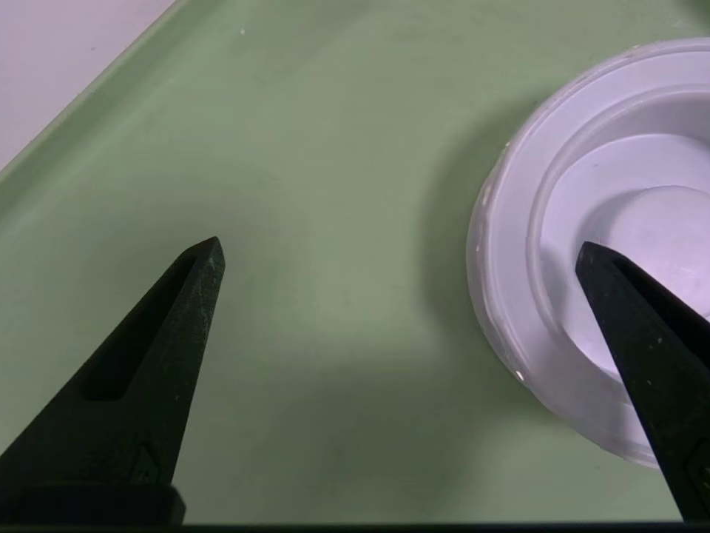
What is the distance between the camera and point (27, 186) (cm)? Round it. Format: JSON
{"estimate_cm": 17}
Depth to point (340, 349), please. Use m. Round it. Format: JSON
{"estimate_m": 0.16}
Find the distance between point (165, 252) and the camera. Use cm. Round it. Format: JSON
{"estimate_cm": 17}
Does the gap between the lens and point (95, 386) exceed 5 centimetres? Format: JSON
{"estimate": true}
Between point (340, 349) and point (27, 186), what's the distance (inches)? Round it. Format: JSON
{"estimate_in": 5}
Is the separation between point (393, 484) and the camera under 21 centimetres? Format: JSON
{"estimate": true}
